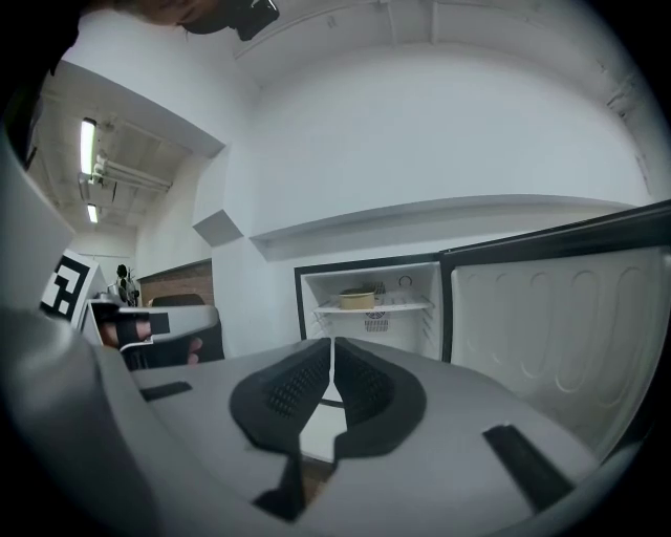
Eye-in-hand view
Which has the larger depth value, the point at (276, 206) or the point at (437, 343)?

The point at (276, 206)

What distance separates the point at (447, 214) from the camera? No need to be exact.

71 centimetres

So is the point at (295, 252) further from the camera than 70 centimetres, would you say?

Yes

